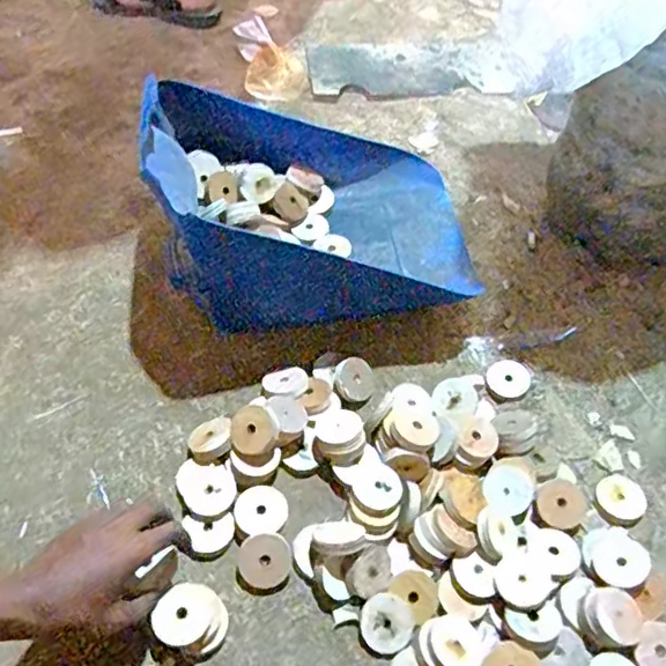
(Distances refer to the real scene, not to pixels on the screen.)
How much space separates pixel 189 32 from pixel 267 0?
198 millimetres

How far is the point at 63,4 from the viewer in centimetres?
116.0

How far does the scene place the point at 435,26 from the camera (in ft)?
3.975

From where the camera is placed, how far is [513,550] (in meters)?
0.643

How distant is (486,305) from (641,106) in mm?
292

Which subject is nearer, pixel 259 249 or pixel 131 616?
pixel 131 616

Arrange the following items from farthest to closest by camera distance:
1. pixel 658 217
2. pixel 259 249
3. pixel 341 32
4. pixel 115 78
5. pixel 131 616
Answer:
1. pixel 341 32
2. pixel 115 78
3. pixel 658 217
4. pixel 259 249
5. pixel 131 616

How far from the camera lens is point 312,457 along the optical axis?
0.700 meters

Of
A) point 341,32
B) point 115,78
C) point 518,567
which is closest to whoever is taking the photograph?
point 518,567

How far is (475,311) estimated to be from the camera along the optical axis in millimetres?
860

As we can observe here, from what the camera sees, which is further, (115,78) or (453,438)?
(115,78)

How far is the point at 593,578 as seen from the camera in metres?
0.632

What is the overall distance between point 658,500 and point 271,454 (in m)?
0.420

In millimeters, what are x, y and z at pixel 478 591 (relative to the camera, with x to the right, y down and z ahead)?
(141, 251, 634)

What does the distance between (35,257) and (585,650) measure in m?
0.776

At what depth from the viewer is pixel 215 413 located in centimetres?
73.0

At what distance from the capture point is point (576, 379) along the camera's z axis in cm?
80.4

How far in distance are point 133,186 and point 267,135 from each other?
0.210 metres

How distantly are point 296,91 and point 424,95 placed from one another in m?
0.215

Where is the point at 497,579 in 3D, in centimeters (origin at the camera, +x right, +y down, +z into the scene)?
(15.9, 23.8, 63.1)

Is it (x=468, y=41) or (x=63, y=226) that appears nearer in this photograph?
(x=63, y=226)

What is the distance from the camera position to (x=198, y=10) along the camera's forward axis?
1.114 m

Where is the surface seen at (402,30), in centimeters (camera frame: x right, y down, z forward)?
(12.7, -55.0, 118.8)
